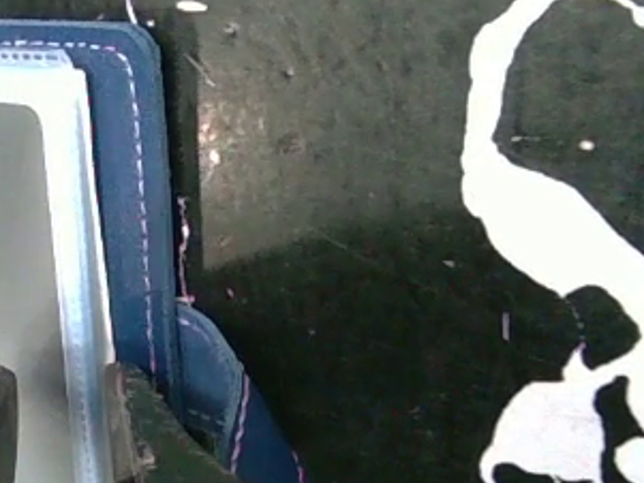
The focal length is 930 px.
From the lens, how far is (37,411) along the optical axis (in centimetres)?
15.7

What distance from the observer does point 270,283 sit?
0.134 metres

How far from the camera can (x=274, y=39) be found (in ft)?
0.400

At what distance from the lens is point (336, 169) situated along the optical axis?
0.124m

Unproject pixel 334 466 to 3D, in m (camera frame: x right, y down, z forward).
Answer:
(0.002, 0.033, 0.141)

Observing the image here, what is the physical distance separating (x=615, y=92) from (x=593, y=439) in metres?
0.042

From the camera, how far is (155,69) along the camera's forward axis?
0.423ft

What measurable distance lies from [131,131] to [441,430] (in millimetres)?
60

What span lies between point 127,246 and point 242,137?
0.083ft

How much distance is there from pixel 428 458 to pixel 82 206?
6.2 cm

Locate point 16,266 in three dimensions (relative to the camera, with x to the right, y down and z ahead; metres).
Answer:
(-0.050, 0.004, 0.148)

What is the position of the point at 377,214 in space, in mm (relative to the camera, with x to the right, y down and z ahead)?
(6, -3, 124)

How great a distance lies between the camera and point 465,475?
132 mm

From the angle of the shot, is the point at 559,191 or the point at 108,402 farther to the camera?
the point at 108,402

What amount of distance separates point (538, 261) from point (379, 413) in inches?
1.26

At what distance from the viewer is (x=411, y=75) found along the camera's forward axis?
11.6 cm

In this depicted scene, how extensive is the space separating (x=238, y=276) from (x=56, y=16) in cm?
4.7

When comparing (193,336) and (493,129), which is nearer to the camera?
(493,129)

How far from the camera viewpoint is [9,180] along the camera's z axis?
143 mm

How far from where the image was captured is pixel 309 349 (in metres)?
0.136
